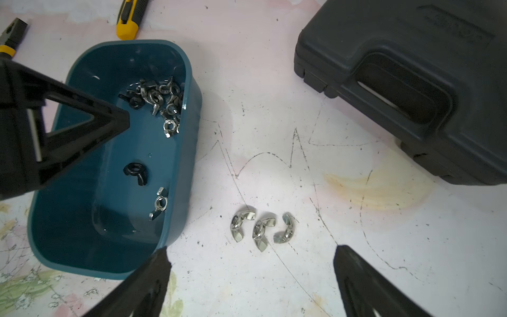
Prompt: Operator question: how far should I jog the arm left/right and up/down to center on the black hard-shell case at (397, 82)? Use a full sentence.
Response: The horizontal and vertical correction to target the black hard-shell case is 0.158 metres right and 0.068 metres up.

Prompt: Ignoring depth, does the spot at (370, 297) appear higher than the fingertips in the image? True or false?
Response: False.

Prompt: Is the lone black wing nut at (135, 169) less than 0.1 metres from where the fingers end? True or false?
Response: False

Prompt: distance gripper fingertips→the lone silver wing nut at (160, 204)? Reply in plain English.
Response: Distance from the fingertips to the lone silver wing nut at (160, 204): 0.193 metres.

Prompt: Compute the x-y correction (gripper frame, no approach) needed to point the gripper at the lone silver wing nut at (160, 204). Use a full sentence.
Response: Aligning the claw with the lone silver wing nut at (160, 204) in gripper coordinates takes 0.125 metres left and 0.076 metres down.

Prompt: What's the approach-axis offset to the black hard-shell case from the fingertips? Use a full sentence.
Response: Depth-wise, along the approach, the black hard-shell case lies in front of the fingers by 0.144 metres.

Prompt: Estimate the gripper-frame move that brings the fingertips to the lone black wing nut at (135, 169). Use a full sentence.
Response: The fingertips will meet the lone black wing nut at (135, 169) after a gripper-frame move of 0.164 metres left, 0.041 metres down and 0.151 metres forward.

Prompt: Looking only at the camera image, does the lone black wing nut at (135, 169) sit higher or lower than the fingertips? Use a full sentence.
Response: In the camera image, the lone black wing nut at (135, 169) appears higher than the fingertips.

